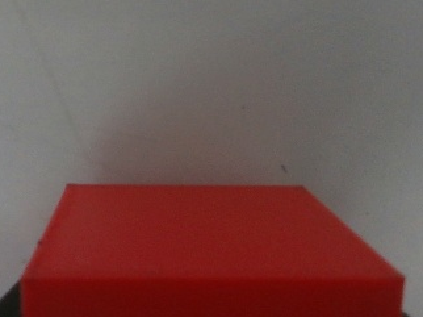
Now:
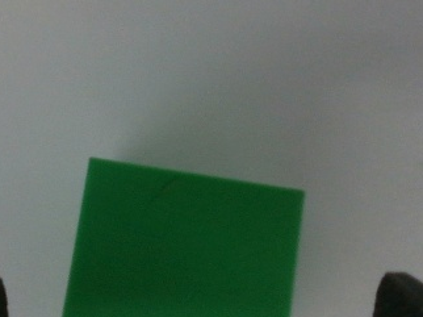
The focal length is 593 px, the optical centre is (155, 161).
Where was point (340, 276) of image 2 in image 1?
out of view
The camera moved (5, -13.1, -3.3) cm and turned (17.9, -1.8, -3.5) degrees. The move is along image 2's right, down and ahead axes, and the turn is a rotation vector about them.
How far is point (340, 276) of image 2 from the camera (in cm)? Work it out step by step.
In image 1: out of view, so can't triangulate
Depth ≈ 18.0 cm
